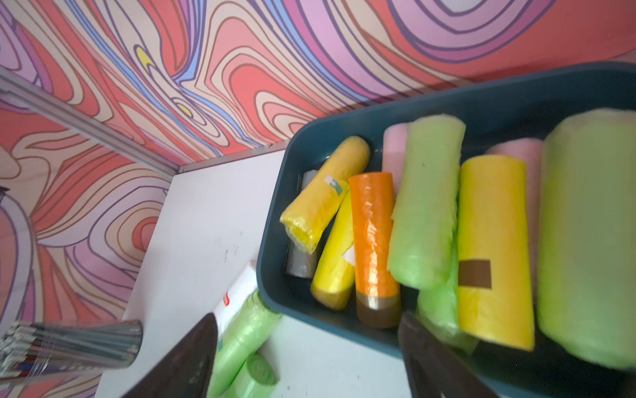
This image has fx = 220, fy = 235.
**The paler green roll seen at [425, 212], left or right of the fingertips, and how much (cm)? Round it. Say it as you would aloud.**
right: ten centimetres

